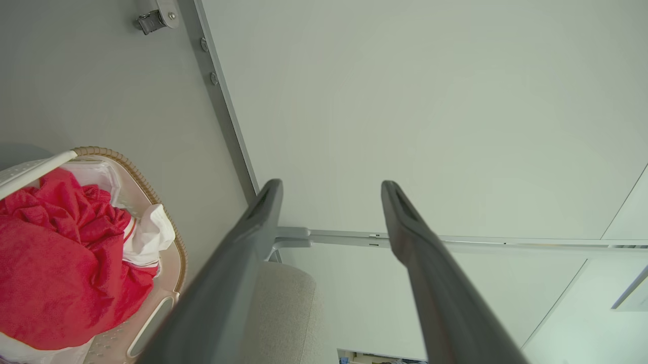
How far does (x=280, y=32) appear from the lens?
0.585 meters

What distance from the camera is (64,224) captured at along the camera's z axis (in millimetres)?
278

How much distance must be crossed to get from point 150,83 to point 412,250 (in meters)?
0.659

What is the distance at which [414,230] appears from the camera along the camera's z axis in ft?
0.254

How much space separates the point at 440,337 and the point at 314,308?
27.17 inches

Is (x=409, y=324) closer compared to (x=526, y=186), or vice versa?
(x=526, y=186)

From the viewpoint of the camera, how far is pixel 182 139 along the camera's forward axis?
627 mm

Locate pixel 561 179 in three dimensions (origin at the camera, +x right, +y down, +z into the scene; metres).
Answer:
(0.655, 0.019, 0.657)

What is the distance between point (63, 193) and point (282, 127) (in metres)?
0.511

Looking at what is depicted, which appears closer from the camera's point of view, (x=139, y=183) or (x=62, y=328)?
(x=62, y=328)

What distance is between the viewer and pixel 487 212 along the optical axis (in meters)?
0.773

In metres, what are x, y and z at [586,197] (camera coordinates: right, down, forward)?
(0.760, 0.073, 0.677)

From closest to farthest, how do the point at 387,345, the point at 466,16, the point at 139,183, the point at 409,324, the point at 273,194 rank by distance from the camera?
the point at 273,194, the point at 139,183, the point at 466,16, the point at 409,324, the point at 387,345

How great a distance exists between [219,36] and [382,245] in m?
0.860

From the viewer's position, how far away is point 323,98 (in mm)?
660

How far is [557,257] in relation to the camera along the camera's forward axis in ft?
2.664

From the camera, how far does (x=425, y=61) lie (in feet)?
1.863

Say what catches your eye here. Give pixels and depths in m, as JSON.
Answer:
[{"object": "wall panel", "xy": [430, 101], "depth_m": 0.617}]
